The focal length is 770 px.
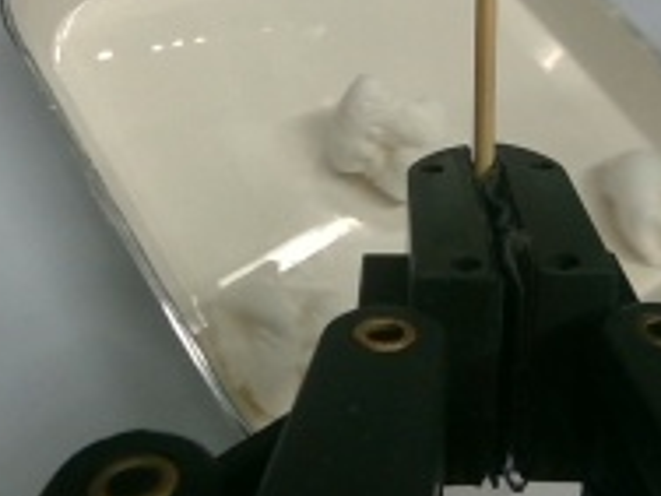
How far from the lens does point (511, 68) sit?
0.212 metres

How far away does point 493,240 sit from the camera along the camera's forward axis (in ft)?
0.276

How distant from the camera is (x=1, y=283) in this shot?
0.156 meters

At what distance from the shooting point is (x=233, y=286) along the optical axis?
0.533ft

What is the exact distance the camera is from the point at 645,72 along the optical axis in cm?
20.3

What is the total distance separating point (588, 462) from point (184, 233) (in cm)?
11.0

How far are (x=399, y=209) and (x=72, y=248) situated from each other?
0.235 feet

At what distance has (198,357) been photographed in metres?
0.137

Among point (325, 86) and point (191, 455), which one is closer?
point (191, 455)

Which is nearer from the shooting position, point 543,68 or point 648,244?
point 648,244

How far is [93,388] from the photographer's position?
5.85 inches

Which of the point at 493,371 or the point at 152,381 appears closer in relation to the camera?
the point at 493,371

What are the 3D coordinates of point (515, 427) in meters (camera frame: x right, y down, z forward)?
(0.019, 0.018, 0.078)

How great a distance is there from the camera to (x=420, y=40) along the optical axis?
210mm

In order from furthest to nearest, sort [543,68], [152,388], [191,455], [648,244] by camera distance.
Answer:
[543,68], [648,244], [152,388], [191,455]

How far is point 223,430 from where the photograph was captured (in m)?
0.148

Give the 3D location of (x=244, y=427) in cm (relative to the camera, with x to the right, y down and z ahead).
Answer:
(-1.4, 3.0, 13.6)

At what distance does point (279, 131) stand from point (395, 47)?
0.046 m

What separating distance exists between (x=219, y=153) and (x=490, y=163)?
91mm

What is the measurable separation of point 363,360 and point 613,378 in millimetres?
22

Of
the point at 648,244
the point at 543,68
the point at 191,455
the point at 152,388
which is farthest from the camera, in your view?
the point at 543,68

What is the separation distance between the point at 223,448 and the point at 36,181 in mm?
70

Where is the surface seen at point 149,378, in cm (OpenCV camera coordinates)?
(-3.4, 2.4, 15.1)
